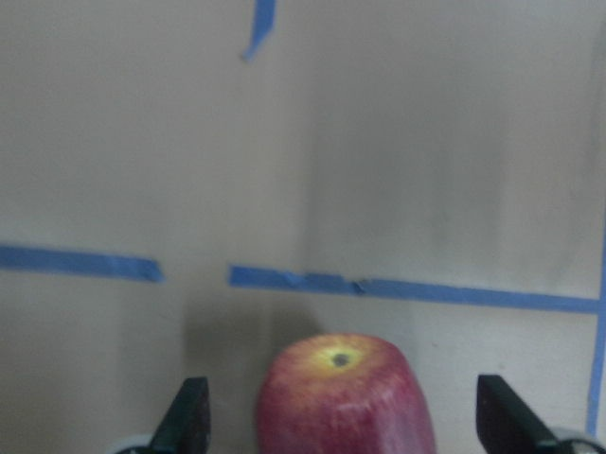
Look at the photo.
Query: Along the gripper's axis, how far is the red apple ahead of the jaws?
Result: 0.026 metres more.
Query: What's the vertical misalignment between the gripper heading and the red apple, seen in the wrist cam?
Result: Just 0.016 metres down.
